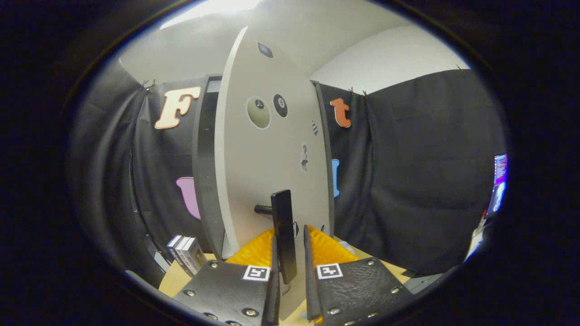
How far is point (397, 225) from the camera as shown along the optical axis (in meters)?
0.927

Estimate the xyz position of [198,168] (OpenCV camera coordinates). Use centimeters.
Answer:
(-22.4, -0.2, 29.8)

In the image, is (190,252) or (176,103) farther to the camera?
(176,103)

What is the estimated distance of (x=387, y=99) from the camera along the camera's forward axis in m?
0.994

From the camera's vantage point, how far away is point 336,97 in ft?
3.543

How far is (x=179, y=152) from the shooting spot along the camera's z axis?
2.073ft

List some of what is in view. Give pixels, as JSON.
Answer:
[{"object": "lit screen", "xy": [498, 181]}, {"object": "white cabinet door", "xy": [268, 172]}, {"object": "wooden table", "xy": [175, 278]}]

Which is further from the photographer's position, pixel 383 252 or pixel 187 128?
pixel 383 252

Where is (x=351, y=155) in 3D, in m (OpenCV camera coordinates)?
(0.475, -0.125, 1.145)

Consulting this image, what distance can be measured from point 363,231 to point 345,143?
38.77 inches

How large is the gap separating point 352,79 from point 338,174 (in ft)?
4.511

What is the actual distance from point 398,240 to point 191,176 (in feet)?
5.217

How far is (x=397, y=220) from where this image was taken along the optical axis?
3.084ft

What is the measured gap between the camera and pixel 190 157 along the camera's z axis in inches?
25.99

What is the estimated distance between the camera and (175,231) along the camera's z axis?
1.862ft

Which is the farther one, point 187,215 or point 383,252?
point 383,252

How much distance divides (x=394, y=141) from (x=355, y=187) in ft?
1.837

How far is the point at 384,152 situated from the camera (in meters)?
1.096
